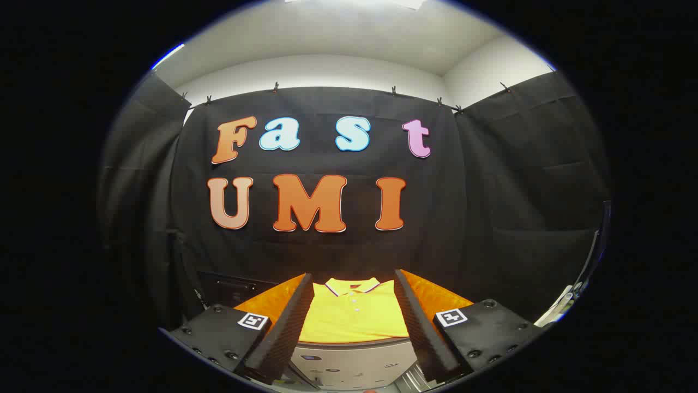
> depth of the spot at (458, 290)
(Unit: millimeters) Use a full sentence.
Looking through the camera, the spot at (458, 290) is about 954 mm away.
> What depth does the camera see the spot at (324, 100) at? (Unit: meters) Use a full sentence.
The distance from the camera to the spot at (324, 100) is 0.916 m.
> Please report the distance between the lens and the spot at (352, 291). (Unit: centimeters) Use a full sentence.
The range from the camera to the spot at (352, 291) is 46.8 cm.
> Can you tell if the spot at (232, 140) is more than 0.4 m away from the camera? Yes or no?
Yes
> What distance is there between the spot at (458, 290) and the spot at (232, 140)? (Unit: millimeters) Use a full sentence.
The segment joining the spot at (458, 290) and the spot at (232, 140) has a length of 1919 mm.
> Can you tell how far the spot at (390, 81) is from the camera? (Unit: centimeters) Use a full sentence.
Measured from the camera, the spot at (390, 81) is 110.9 cm away.
